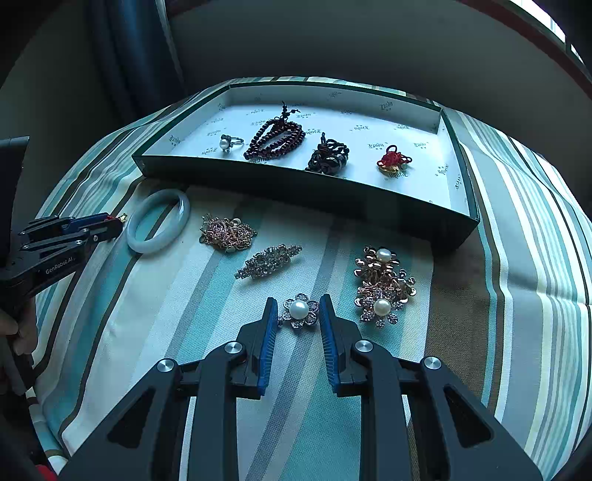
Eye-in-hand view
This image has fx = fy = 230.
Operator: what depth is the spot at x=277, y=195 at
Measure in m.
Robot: Close to 0.171 metres.
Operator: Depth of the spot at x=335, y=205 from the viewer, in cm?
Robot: It's roughly 15.6 centimetres from the lens.
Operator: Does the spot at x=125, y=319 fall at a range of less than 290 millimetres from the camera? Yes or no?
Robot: Yes.
